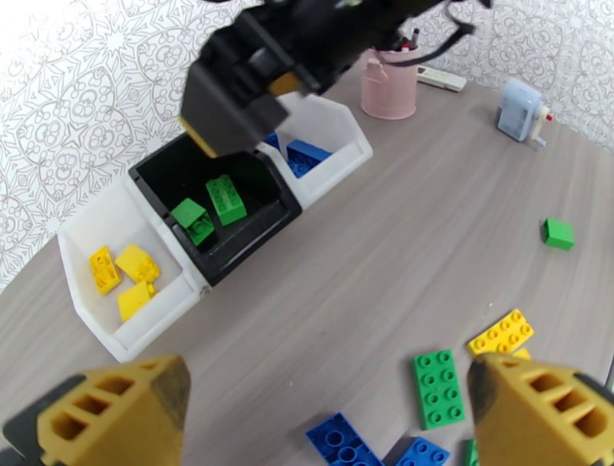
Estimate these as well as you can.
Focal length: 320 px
**How far from the green brick at 438,386 is pixel 256,73 in cm? Round it. Spell it out.**
twenty-four centimetres

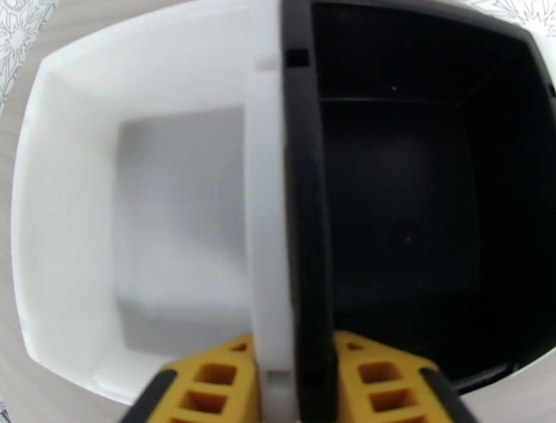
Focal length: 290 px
**How far from pixel 191,117 is pixel 109,209 in cm? Round it. Spell it out.**
eight centimetres

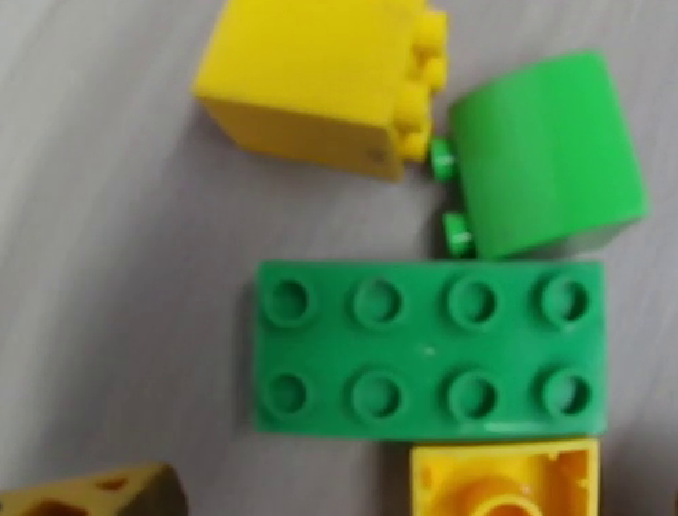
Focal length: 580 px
**How far from the flat green eight-stud brick at 430,347 is the grey wood-look counter at 51,282 in cm? Round it. Spell it out.**
ten centimetres

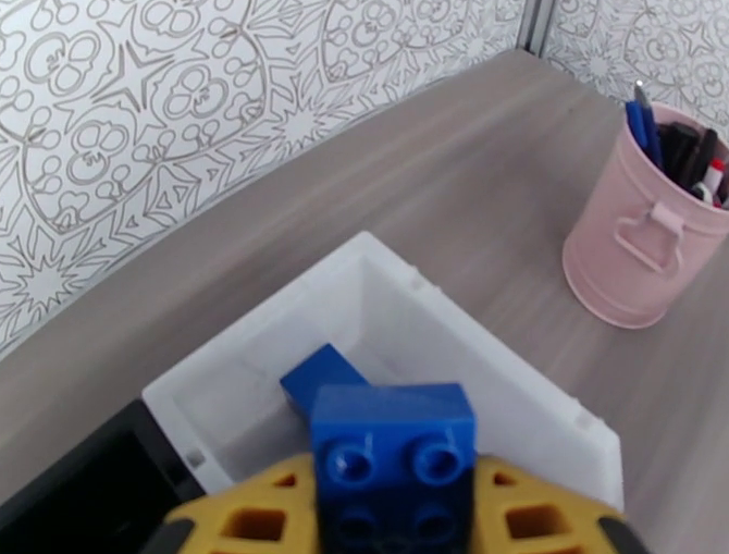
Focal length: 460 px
**How far from the blue brick at 396,436 is pixel 94,88 in cm? Round it. Spell it out.**
twenty-six centimetres

